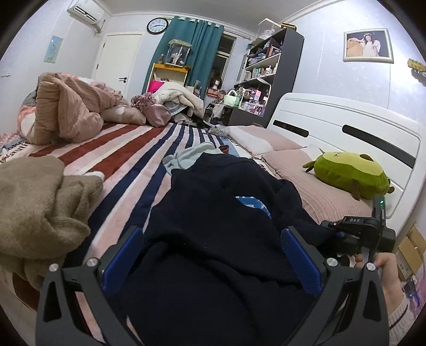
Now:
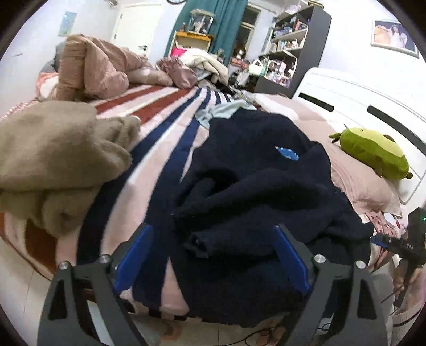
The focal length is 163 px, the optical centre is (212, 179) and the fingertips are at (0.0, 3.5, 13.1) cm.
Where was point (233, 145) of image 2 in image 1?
[189, 202]
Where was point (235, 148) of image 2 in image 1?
[191, 206]
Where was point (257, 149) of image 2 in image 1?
[216, 203]
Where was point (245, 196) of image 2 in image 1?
[197, 258]
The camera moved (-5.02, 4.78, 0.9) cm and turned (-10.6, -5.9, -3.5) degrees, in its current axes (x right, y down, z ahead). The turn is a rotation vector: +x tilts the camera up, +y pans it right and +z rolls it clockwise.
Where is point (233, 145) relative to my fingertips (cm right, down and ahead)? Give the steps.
Match in image 1: (189, 202)
Lens distortion: small
Without the rotation = (189, 202) rotated by (10.6, 5.9, 3.5) degrees = (206, 171)
Parallax in x = 206 - 233 = -27 px
Pixels from centre = 206 - 212 = -6 px
Depth = (focal length * move right - pixels from centre * move ahead) / parallax = (163 * (-5.02) - (-6) * 0.9) / (-27) = (-818.26 - (-5.4)) / (-27) = -812.86 / (-27) = 30.1 cm
Right of the camera: about 4.0 cm
Down from the camera: about -6.4 cm
Offset = (right, down, depth) - fingertips = (4.0, -6.4, 30.1) - (0.0, 3.5, 13.1) = (4.0, -9.9, 17.0) cm
Would closing now pinch that exact spot? no
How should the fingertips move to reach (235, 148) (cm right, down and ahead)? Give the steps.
Match in image 1: (191, 206)
Lens distortion: small
Without the rotation = (191, 206) rotated by (10.6, 5.9, 3.5) degrees = (207, 175)
Parallax in x = 207 - 235 = -28 px
Pixels from centre = 207 - 212 = -5 px
Depth = (focal length * move right - pixels from centre * move ahead) / parallax = (163 * (-5.02) - (-5) * 0.9) / (-28) = (-818.26 - (-4.5)) / (-28) = -813.76 / (-28) = 29.1 cm
Right of the camera = (x - centre x) * depth / focal length = (235 - 212) * 29.1 / 163 = 4.1 cm
Down from the camera = (y - centre y) * depth / focal length = (148 - 179) * 29.1 / 163 = -5.5 cm
Offset = (right, down, depth) - fingertips = (4.1, -5.5, 29.1) - (0.0, 3.5, 13.1) = (4.1, -9.0, 16.0) cm
Would closing now pinch that exact spot? no
